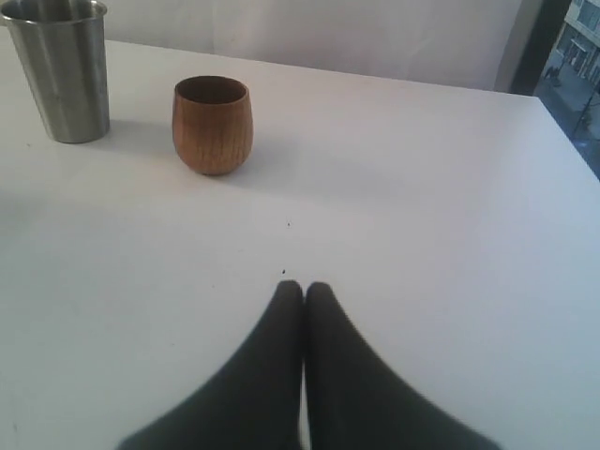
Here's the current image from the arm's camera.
How far off is pixel 464,234 from whoever took this picture? I need it in inches.

around 15.9 inches

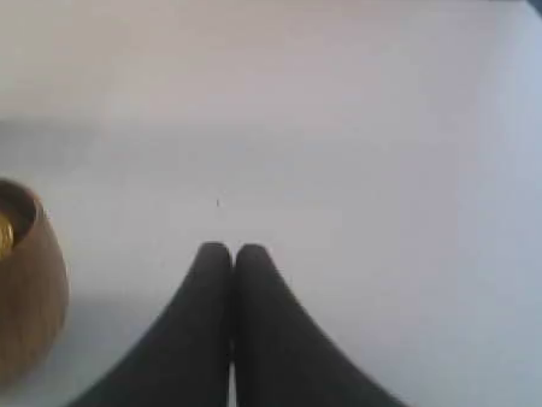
How far off is pixel 131,329 from whoever took this picture? I need it in inches.

around 11.6 inches

